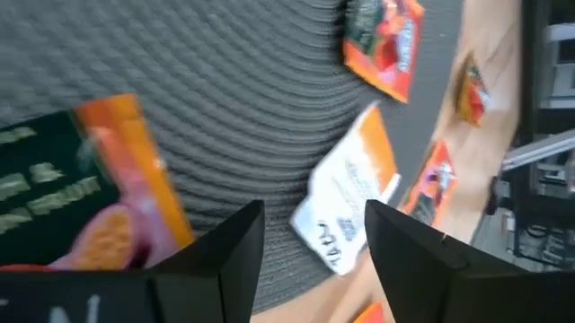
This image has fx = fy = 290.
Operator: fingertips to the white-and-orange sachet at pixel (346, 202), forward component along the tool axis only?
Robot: 37 millimetres.
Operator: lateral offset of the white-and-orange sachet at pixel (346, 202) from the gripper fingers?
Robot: 19 millimetres right.
